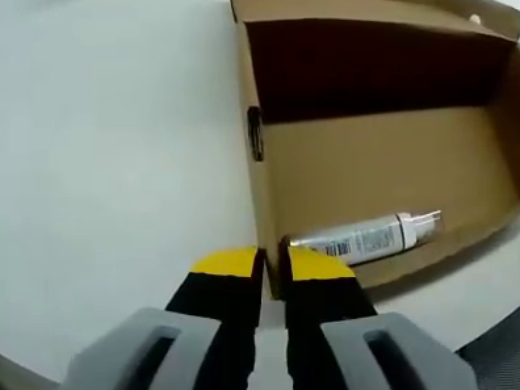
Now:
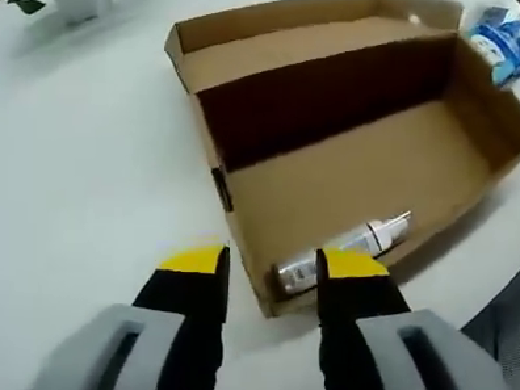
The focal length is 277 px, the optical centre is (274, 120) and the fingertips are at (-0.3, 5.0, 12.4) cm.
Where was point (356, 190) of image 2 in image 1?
[390, 176]
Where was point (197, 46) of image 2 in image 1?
out of view
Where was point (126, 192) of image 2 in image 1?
[145, 125]
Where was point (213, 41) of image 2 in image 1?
out of view
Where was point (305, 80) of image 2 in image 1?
[359, 45]
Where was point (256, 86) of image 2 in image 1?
[309, 34]
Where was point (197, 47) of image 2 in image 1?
out of view
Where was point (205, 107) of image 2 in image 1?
[252, 40]
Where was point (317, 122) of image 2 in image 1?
[362, 95]
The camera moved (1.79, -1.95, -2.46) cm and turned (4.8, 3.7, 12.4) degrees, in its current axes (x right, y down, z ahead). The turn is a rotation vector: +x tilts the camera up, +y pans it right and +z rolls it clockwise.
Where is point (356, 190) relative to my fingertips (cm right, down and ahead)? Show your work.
In image 1: (390, 176)
Lens distortion: too large to triangulate
Estimated depth ≈ 24.2 cm
Right of the camera ≈ 7.5 cm
Down from the camera ≈ 6.5 cm
From the fingertips = (right, down, depth) - fingertips = (7.5, 6.5, 24.2) - (-0.3, 5.0, 12.4) = (7.8, 1.5, 11.8) cm
Would the fingertips close on that exact spot? no
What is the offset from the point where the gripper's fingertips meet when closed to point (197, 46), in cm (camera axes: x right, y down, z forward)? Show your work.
In image 1: out of view, so can't triangulate
Estimated depth ≈ 31.9 cm
Right of the camera ≈ -9.4 cm
Down from the camera ≈ -9.0 cm
From the fingertips = (right, down, depth) - fingertips = (-9.4, -9.0, 31.9) - (-0.3, 5.0, 12.4) = (-9.1, -14.0, 19.5) cm
Would the fingertips close on that exact spot? no
